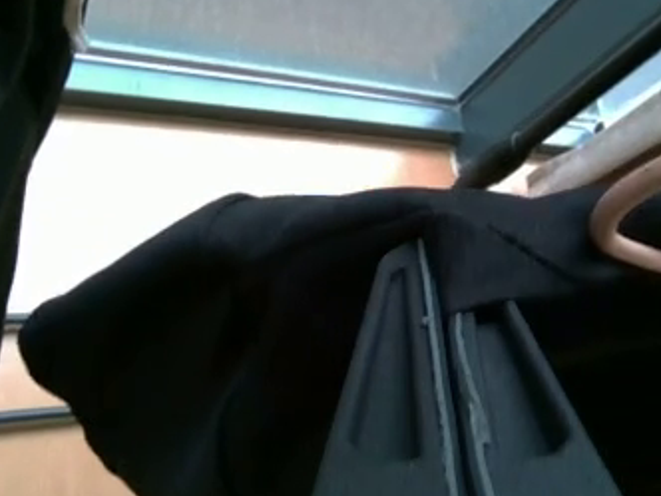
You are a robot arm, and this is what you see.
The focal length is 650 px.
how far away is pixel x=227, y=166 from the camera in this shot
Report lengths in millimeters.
Approximately 1430 mm.
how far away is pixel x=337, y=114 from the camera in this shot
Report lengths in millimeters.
Approximately 1524 mm.
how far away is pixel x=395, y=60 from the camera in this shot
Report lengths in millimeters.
Approximately 1513 mm.
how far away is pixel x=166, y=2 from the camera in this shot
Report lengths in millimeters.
Approximately 1278 mm.
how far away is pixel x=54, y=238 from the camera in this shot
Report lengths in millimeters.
Approximately 1232 mm.
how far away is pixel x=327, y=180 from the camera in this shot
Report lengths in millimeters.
Approximately 1514 mm.
